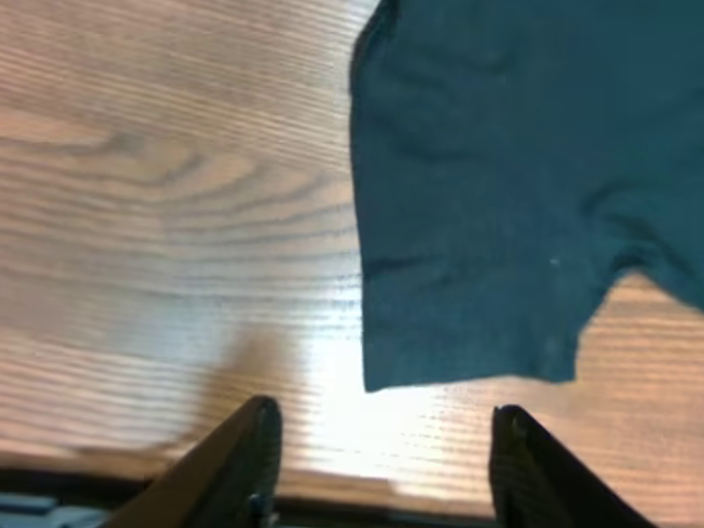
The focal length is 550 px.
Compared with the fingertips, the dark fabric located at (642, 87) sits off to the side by 5 in to the right.
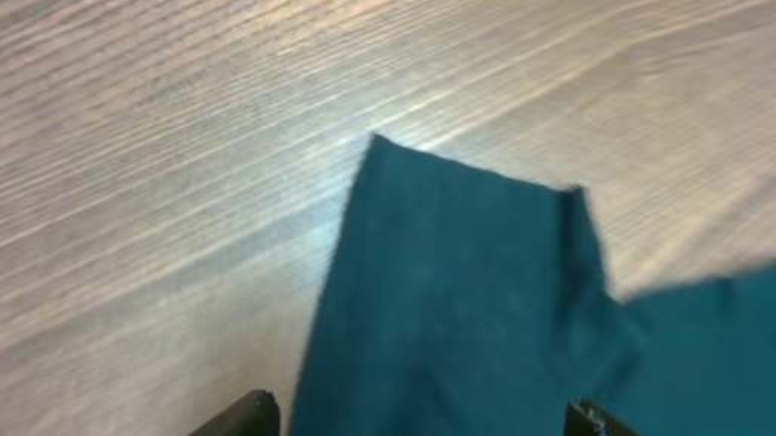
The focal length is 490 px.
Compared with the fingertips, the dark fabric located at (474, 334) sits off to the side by 1 in to the right.
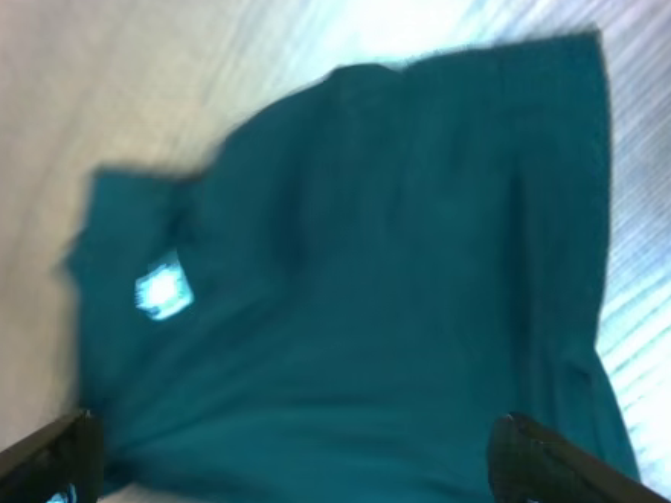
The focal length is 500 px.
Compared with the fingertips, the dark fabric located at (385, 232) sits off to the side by 2 in to the right.
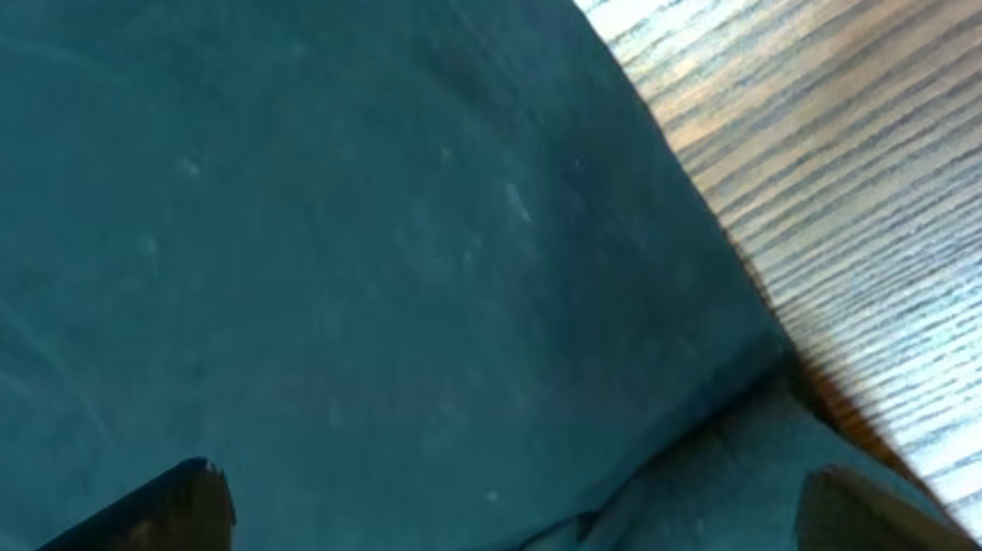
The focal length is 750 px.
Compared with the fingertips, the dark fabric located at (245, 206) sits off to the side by 3 in to the left.
